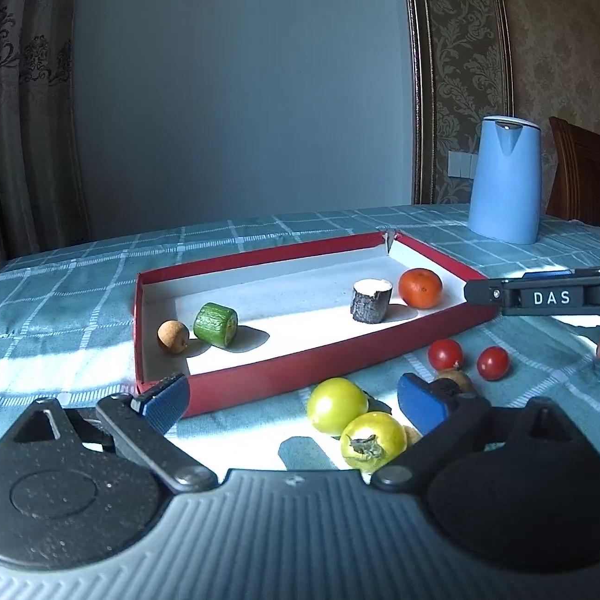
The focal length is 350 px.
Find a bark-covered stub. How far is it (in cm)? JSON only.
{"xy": [372, 301], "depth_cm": 29.0}
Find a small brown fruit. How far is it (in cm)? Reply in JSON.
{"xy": [173, 337], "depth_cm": 25.1}
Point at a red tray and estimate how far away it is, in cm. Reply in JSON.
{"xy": [257, 382], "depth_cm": 20.6}
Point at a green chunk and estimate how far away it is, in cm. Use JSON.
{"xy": [216, 324], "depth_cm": 25.5}
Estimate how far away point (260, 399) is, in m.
0.21
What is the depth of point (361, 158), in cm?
110.8
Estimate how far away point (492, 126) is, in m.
0.49
